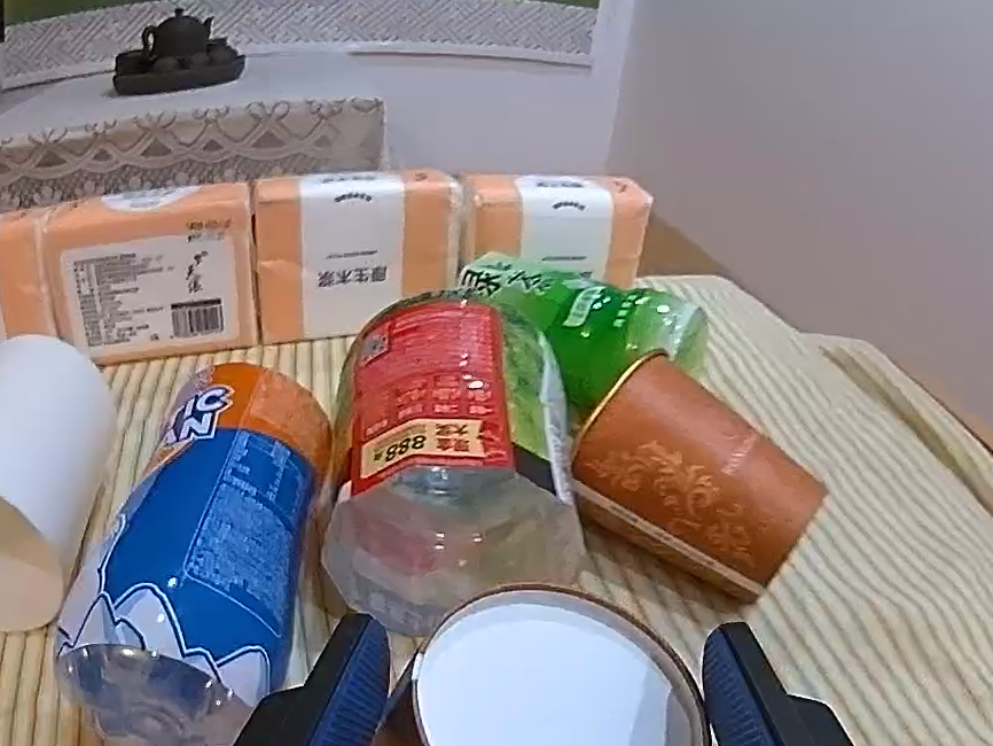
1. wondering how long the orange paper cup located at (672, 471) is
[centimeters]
Approx. 8.6 centimeters.
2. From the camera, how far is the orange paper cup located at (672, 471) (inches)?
Approx. 9.7 inches.
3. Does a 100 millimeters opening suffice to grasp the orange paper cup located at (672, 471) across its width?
Yes.
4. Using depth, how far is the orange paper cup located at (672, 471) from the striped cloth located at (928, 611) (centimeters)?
Approx. 13.9 centimeters.
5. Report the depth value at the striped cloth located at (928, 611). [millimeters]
Approx. 268 millimeters.
